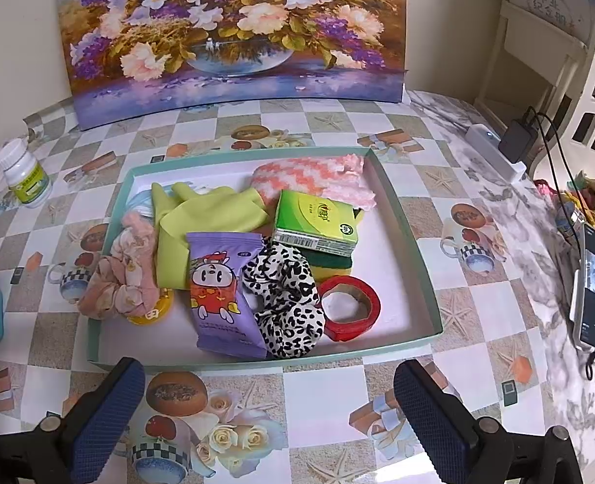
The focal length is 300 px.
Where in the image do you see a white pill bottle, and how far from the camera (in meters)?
[25,177], 0.275 meters

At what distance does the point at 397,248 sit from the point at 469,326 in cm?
10.7

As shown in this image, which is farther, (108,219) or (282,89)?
(282,89)

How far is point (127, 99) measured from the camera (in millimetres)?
414

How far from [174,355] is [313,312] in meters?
0.12

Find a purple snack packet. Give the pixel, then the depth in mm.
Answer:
[220, 294], 192 mm

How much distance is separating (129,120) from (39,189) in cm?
19.9

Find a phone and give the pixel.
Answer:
(593, 289)

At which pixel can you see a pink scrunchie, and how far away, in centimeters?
[125,270], 21.6 centimeters

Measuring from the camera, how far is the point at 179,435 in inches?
7.15

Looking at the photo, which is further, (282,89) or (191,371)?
(282,89)

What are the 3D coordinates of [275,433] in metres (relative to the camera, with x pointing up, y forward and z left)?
(-0.143, 0.191, 0.014)

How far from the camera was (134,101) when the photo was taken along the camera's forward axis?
42.0 cm

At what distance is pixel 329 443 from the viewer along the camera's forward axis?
0.615 ft

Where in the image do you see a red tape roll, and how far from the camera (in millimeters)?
[349,309], 252 millimeters

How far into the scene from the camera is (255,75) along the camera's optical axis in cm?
43.3

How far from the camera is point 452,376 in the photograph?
221 millimetres

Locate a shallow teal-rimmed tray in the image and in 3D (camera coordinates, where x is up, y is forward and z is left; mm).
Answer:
[398,253], at (-10, 286, -100)

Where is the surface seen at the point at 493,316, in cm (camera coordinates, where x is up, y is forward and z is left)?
(-7.0, 25.6, -20.6)

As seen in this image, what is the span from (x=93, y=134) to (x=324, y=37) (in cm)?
42.4

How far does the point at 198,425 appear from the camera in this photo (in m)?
0.19

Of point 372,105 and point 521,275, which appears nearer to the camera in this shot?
point 521,275

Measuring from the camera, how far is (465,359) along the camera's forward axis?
0.23 m
